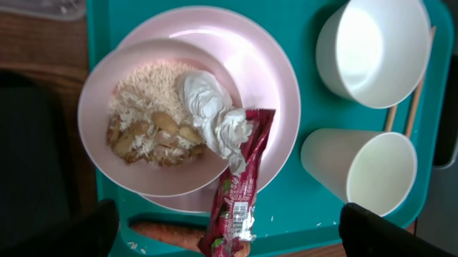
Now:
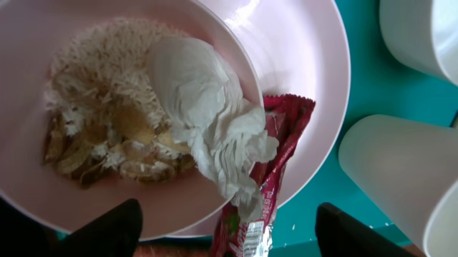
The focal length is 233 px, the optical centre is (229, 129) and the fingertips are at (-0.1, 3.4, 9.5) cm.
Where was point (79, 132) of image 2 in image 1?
[128, 127]
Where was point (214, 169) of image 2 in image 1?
[216, 142]
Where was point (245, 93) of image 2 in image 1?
[233, 103]
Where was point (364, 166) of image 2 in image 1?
[314, 159]
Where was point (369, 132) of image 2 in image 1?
[317, 137]
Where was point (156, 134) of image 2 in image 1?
[178, 128]
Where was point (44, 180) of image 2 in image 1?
[107, 154]
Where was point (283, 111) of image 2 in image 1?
[258, 119]
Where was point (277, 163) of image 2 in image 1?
[255, 147]
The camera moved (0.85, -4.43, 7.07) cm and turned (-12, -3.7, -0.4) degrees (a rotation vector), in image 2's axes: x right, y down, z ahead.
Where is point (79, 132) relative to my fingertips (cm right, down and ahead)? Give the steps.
Match in image 1: (128, 127)
Lens distortion: small
Without the rotation = (128, 127) rotated by (12, 3.7, 0.4) degrees = (143, 77)
Disparity in x = 143 − 79 = 64 px
Pixels from centre = 143 − 229 = -86 px
Depth = (focal length × move right − pixels from centre × move ahead) / disparity = (233 × 0.85 − (-86) × 7.07) / 64 = (198.05 − (-608.02)) / 64 = 806.07 / 64 = 12.6 cm
Right of the camera = (x − centre x) × depth / focal length = (79 − 229) × 12.6 / 233 = -8.1 cm
Down from the camera = (y − centre y) × depth / focal length = (132 − 129) × 12.6 / 233 = 0.2 cm
Offset = (right, down, depth) − fingertips = (-8.1, 0.2, 12.6) − (-0.1, 3.4, 9.5) = (-8.0, -3.2, 3.1) cm
Would closing now pinch that exact spot? no
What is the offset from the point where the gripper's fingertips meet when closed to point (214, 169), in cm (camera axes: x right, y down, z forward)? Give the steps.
Match in image 1: (216, 142)
Lens distortion: small
Without the rotation = (216, 142) rotated by (12, 3.7, 0.4) degrees = (231, 93)
Disparity in y = 93 − 169 = -76 px
Pixels from centre = 93 − 129 = -36 px
Depth = (focal length × move down − pixels from centre × move ahead) / disparity = (233 × (-4.43) − (-36) × 7.07) / (-76) = (-1032.19 − (-254.52)) / (-76) = -777.67 / (-76) = 10.2 cm
Right of the camera = (x − centre x) × depth / focal length = (214 − 229) × 10.2 / 233 = -0.7 cm
Down from the camera = (y − centre y) × depth / focal length = (169 − 129) × 10.2 / 233 = 1.8 cm
Offset = (right, down, depth) − fingertips = (-0.7, 1.8, 10.2) − (-0.1, 3.4, 9.5) = (-0.6, -1.6, 0.7) cm
Would closing now pinch that exact spot? maybe
